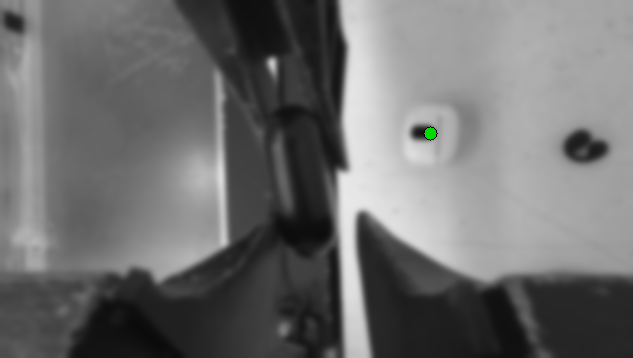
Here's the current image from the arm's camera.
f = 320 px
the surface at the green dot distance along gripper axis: 12.0cm
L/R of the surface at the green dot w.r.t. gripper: right
